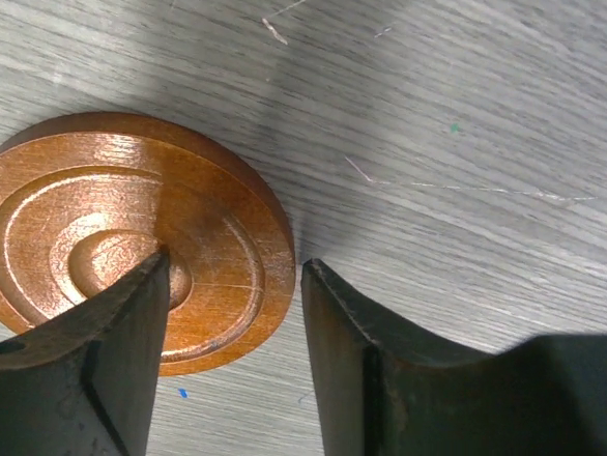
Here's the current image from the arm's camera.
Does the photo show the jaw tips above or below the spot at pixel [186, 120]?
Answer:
below
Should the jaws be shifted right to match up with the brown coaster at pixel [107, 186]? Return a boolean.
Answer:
false
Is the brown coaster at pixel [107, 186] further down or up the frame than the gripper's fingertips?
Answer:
up
